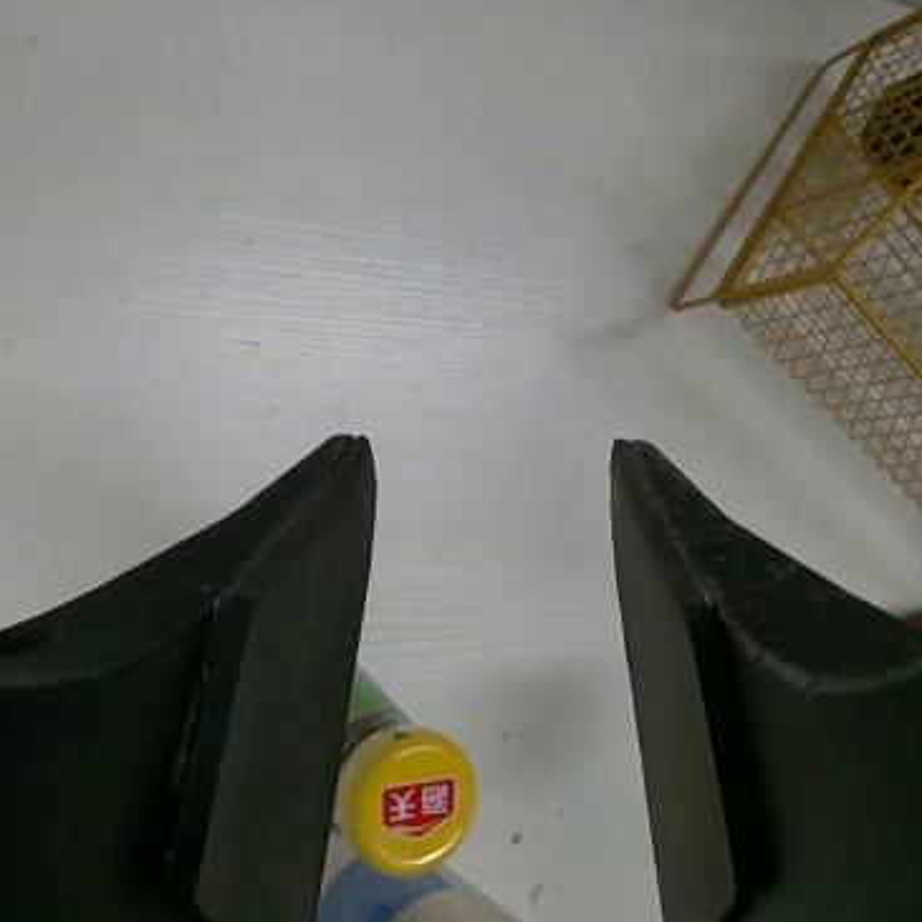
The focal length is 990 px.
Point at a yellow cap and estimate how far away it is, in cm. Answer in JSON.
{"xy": [407, 791], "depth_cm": 23.2}
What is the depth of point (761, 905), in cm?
6.7
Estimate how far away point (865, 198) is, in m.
0.532
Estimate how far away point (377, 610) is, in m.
0.427
